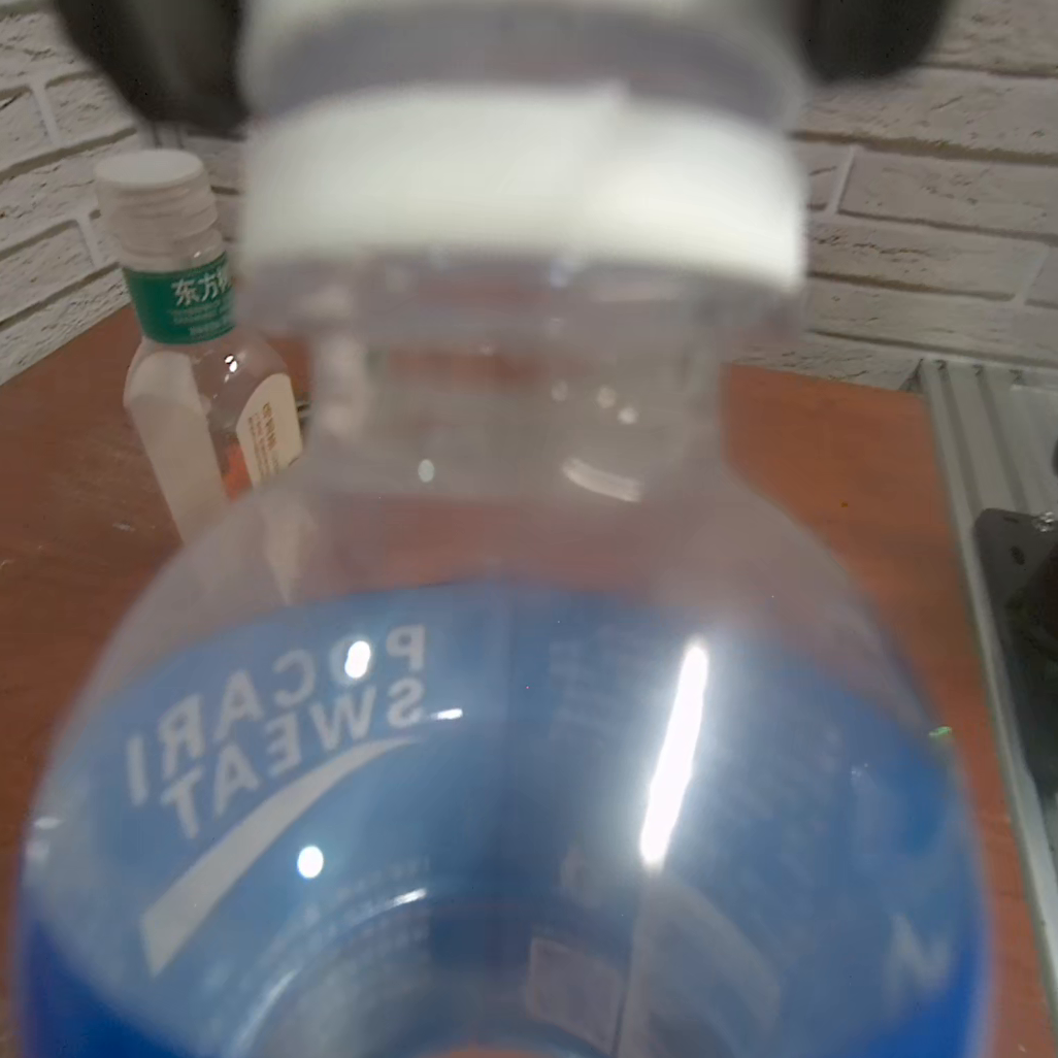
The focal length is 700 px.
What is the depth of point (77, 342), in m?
0.626
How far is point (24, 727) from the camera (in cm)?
34.6
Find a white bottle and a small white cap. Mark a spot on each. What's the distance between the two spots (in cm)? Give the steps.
White bottle: at (211, 403), depth ≈ 31.5 cm
Small white cap: at (170, 197), depth ≈ 26.7 cm
Difference in the image plane ≈ 6.2 cm
Depth difference = 31.5 - 26.7 = 4.8 cm
Straight-line distance = sqrt(difference in the image plane^2 + depth difference^2) = sqrt(6.2^2 + 4.8^2) = 7.8 cm
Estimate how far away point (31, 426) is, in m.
0.533
